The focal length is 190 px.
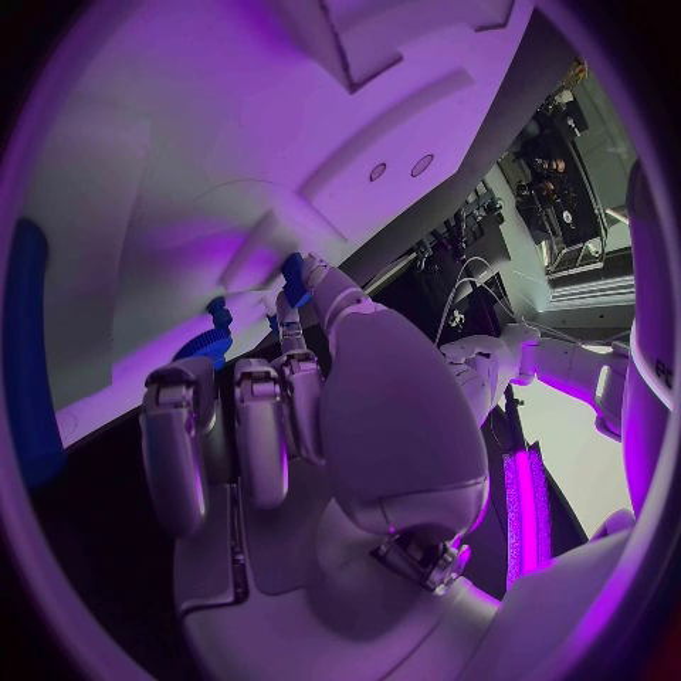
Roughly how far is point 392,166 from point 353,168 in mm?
36

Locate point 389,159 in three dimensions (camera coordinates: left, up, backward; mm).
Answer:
(-33, 88, -95)

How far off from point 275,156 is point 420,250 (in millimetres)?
1431

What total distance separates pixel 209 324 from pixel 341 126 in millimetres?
148

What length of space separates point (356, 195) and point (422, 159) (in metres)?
0.061

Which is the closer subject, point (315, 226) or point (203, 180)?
point (203, 180)

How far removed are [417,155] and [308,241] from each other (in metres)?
0.096

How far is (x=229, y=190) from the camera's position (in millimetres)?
63

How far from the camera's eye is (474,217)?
1075 millimetres

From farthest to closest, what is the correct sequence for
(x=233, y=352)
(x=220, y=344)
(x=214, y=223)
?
(x=233, y=352) > (x=220, y=344) > (x=214, y=223)

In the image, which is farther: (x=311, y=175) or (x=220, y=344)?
(x=220, y=344)

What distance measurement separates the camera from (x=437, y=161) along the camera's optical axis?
0.126 meters

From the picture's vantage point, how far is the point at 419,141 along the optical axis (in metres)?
0.089

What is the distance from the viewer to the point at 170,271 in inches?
2.75

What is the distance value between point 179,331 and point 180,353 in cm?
2.8

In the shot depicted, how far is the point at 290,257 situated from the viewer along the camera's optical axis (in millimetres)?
129

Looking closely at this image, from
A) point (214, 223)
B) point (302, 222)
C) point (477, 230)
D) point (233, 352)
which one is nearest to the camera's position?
point (214, 223)

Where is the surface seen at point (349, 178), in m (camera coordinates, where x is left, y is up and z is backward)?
(-0.008, 0.072, -0.092)

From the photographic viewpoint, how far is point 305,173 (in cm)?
8.3

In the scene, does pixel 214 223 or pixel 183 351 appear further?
pixel 183 351

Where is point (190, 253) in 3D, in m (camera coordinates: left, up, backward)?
(0.069, 0.033, -0.072)

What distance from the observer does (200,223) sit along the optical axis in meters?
0.064

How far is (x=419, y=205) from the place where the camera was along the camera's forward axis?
9.94 inches
